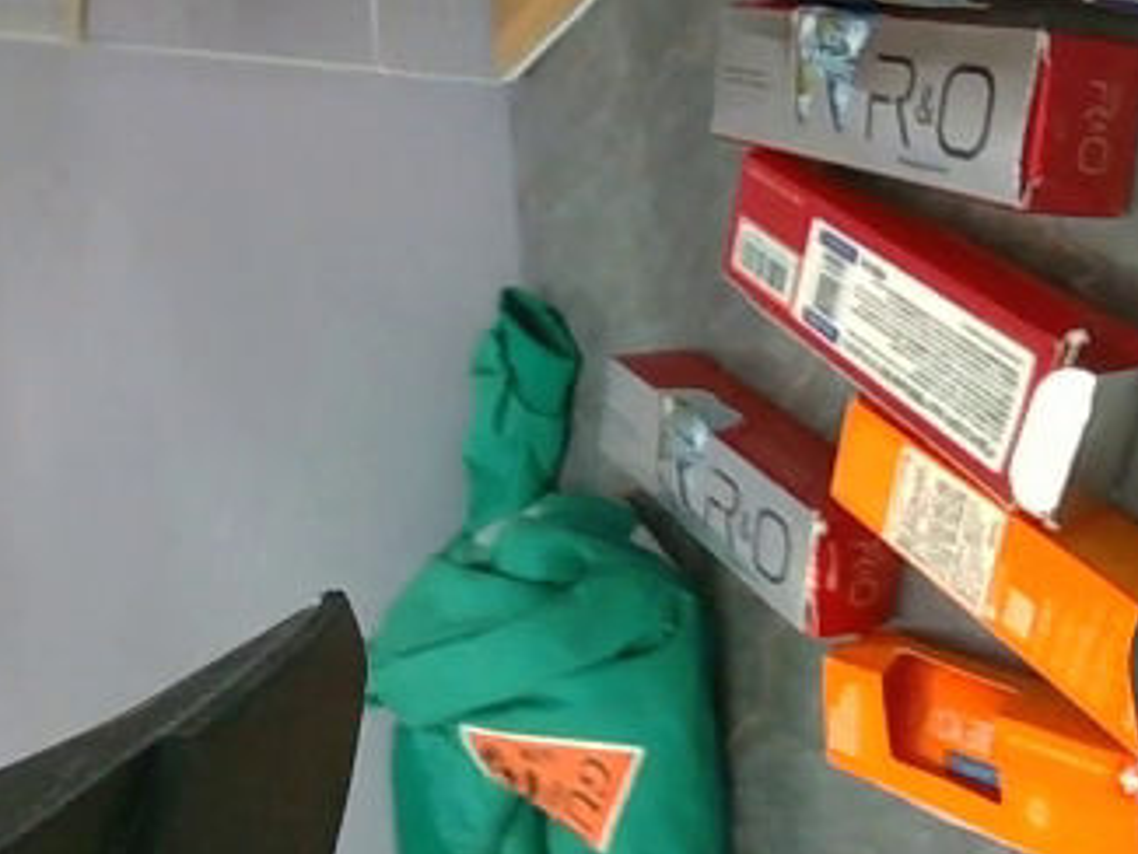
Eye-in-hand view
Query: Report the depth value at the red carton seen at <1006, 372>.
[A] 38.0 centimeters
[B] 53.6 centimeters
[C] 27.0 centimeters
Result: [A]
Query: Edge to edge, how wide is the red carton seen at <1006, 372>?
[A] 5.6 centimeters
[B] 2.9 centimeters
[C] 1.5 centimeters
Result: [A]
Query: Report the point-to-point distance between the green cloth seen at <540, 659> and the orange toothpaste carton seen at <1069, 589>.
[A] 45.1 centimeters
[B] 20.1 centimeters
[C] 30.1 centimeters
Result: [C]
